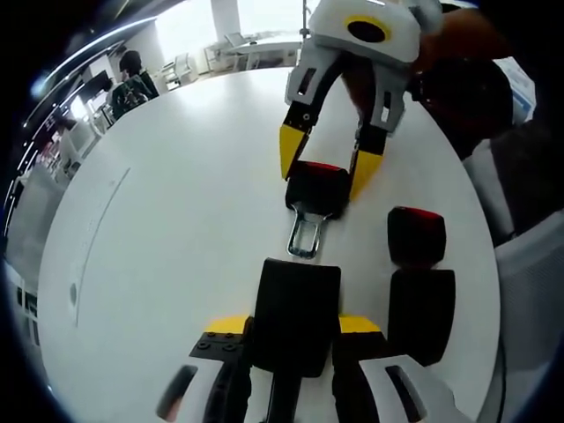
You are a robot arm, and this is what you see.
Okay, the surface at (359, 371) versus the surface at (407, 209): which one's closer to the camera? The surface at (359, 371).
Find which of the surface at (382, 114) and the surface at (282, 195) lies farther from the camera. The surface at (282, 195).
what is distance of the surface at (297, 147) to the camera 0.143 m.
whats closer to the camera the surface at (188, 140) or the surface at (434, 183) The surface at (434, 183).
